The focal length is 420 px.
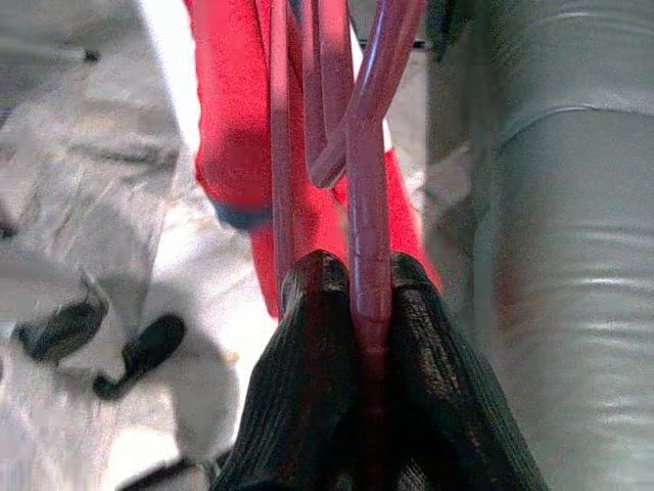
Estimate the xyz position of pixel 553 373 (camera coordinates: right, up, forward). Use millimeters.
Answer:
(208, -124, 373)

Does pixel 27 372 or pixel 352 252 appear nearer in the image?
pixel 352 252

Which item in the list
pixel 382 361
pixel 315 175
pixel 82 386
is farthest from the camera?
pixel 82 386

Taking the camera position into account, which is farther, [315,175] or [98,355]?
[98,355]

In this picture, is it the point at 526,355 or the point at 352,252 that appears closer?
the point at 352,252

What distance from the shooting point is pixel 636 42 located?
0.477m

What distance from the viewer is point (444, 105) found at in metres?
0.897

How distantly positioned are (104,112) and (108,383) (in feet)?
1.895

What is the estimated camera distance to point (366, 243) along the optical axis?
0.067 metres

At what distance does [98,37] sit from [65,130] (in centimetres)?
25.6

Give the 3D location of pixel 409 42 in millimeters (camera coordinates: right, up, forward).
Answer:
(13, 30, 62)

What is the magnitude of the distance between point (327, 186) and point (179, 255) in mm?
731

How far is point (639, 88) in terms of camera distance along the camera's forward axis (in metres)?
0.453

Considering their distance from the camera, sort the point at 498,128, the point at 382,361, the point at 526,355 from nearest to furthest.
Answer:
the point at 382,361
the point at 526,355
the point at 498,128

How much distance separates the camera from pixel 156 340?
0.689 meters

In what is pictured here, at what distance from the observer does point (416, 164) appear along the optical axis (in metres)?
0.858

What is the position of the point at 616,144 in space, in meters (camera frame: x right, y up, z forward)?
(0.306, 0.098, 0.430)

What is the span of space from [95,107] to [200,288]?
490mm

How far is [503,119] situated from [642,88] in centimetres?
14.2

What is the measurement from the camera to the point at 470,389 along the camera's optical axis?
5.7 centimetres

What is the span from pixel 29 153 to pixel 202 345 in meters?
0.565

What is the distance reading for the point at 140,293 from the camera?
75.1 centimetres

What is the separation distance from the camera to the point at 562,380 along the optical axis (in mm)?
366
